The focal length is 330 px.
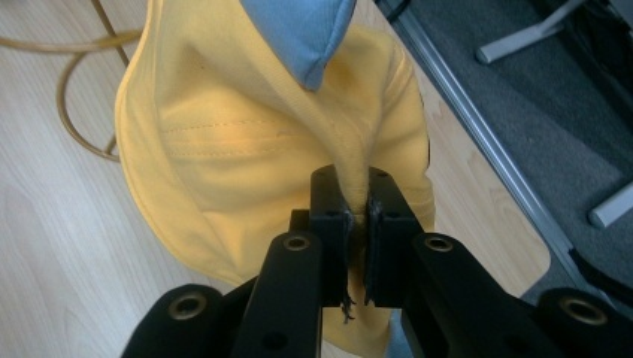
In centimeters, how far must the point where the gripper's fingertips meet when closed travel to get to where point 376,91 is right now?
4.0

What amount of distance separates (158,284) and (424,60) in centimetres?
122.4

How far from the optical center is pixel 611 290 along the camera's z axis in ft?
3.430

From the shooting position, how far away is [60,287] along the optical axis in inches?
11.27

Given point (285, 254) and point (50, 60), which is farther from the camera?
point (50, 60)

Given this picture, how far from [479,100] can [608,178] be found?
59.6 centimetres

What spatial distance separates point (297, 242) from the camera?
0.246 ft

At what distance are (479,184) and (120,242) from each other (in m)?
0.410

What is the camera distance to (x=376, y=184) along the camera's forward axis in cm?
9.6

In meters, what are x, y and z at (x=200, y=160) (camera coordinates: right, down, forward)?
(-0.045, -0.007, 0.128)

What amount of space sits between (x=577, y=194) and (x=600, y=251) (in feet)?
0.699

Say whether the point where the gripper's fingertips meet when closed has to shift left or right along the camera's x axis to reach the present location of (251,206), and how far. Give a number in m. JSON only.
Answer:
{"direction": "left", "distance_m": 0.035}

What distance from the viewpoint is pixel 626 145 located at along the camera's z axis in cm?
132.7

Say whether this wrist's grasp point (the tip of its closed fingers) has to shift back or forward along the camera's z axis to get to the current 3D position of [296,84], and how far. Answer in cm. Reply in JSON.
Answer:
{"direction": "back", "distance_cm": 2.5}

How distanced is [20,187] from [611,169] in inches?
68.70

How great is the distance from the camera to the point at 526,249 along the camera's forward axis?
15.62 inches

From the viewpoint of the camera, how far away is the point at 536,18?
1.436 meters

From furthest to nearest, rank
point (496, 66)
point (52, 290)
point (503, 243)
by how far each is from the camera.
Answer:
1. point (496, 66)
2. point (503, 243)
3. point (52, 290)

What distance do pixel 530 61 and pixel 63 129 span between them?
1608mm

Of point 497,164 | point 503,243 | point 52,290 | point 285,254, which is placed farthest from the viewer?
point 497,164

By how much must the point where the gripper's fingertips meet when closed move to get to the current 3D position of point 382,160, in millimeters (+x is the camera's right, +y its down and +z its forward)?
(21, -15, 32)

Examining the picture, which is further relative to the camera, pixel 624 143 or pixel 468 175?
pixel 624 143

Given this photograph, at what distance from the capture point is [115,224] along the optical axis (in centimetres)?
31.0

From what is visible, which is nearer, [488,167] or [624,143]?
[488,167]

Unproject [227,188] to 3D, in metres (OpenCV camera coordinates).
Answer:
(-0.035, 0.004, 0.129)

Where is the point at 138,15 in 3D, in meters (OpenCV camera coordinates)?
(-0.207, -0.190, 0.374)

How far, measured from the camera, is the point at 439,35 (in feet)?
4.229
